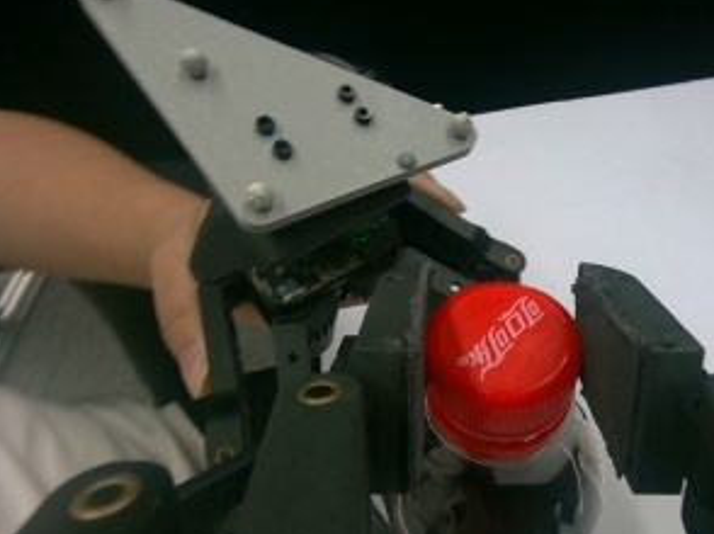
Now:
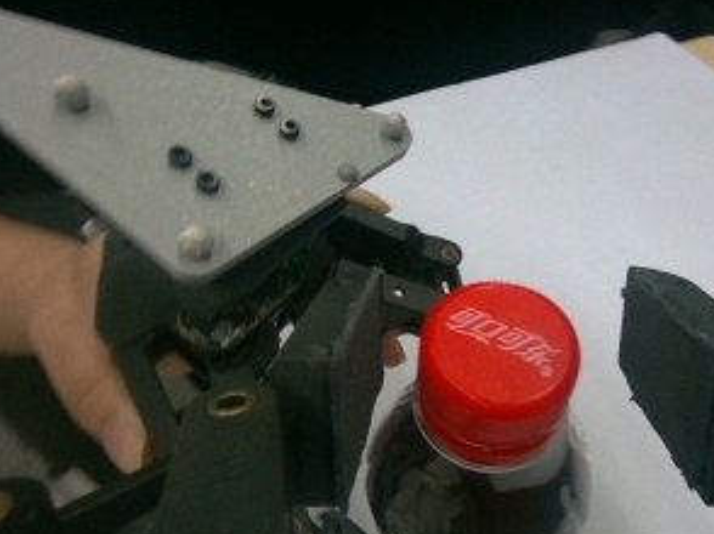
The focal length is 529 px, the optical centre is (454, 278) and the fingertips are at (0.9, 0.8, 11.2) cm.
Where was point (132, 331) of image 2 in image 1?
[216, 273]
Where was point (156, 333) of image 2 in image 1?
[235, 279]
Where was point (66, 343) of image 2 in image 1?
[171, 276]
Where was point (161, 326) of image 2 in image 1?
[239, 273]
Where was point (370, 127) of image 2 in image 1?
[438, 124]
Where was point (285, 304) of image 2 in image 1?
[347, 276]
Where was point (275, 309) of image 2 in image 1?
[337, 278]
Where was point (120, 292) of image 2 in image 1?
[213, 239]
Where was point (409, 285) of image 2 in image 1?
[467, 282]
